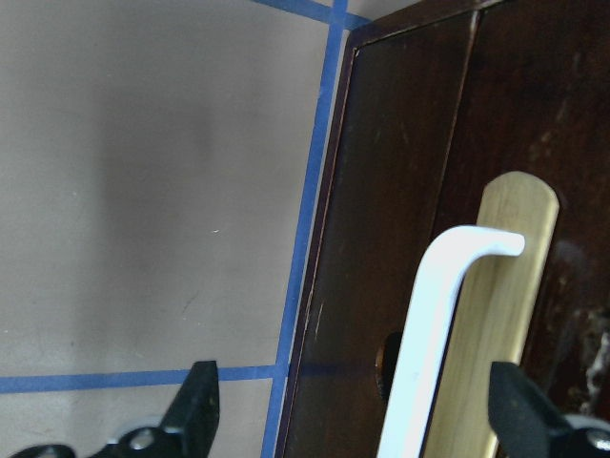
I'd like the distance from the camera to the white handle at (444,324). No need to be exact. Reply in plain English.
6 inches from the camera.
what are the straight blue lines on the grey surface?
They look like strips of blue tape.
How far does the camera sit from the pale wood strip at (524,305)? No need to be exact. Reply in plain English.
Roughly 7 inches from the viewpoint.
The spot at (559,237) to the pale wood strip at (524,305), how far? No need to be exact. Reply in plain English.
That's roughly 1 inch.
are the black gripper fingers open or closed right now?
open, fingers apart
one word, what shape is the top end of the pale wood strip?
rounded
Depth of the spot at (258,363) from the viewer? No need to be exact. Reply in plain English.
About 13 inches from the camera.
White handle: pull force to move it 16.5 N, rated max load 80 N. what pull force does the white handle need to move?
It needs a pull force of 16.5 N.
